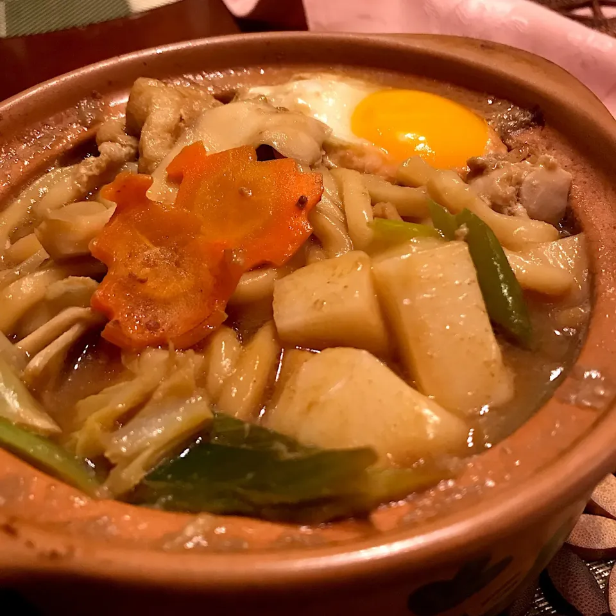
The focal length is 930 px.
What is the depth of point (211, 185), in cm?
25.4
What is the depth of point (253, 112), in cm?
29.2
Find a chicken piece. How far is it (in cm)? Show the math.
Location: (522, 186)
Edges: (470, 174), (567, 197)
Span in the image = √((567 − 470)² + (197 − 174)²) = 100 px
Actual span ≈ 2.9 cm
Distance = focal length × actual span / span in the image = 930 × 2.9 / 100 = 27.0 cm
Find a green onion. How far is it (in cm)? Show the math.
Location: (275, 477)
Edges: (149, 475), (447, 475)
Span in the image = 447 − 149 = 298 px
Actual span ≈ 6.5 cm
Distance = focal length × actual span / span in the image = 930 × 6.5 / 298 = 20.3 cm
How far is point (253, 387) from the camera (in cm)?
23.0
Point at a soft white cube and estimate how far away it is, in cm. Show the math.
Location: (364, 410)
Edges: (285, 389), (466, 437)
Span in the image = √((466 − 285)² + (437 − 389)²) = 187 px
Actual span ≈ 4.3 cm
Distance = focal length × actual span / span in the image = 930 × 4.3 / 187 = 21.4 cm
